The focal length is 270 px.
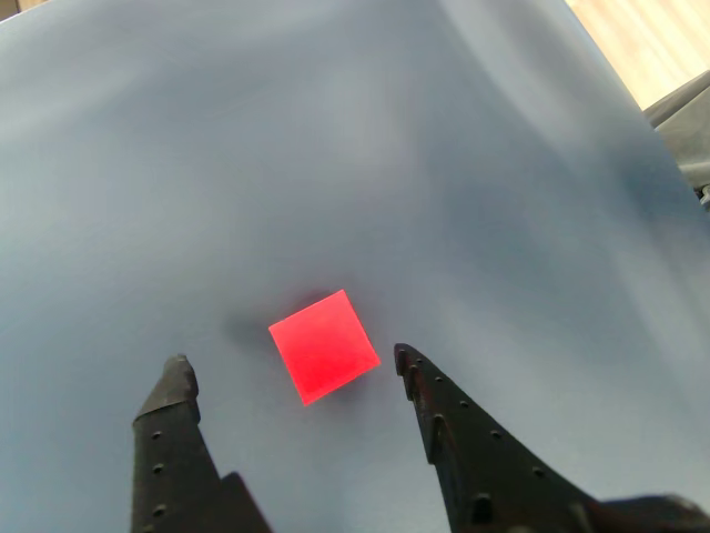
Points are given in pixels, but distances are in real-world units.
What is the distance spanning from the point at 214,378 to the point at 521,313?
0.182 metres

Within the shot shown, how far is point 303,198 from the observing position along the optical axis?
16.7 centimetres

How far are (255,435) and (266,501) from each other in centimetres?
3.3

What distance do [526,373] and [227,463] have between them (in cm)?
17.3

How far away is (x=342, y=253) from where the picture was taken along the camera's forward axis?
0.165 metres

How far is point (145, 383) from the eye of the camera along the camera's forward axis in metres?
0.145

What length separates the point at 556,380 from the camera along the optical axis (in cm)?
16.2

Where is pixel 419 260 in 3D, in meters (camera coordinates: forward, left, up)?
(0.167, -0.045, 0.003)

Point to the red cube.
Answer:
(324, 345)

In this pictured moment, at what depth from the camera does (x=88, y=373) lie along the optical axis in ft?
0.472

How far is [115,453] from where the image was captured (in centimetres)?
13.9

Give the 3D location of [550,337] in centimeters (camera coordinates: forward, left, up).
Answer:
(16.5, -12.4, -4.3)

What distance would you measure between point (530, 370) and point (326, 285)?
5.14 inches

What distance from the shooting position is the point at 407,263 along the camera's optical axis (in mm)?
167

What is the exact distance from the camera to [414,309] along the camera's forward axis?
162mm
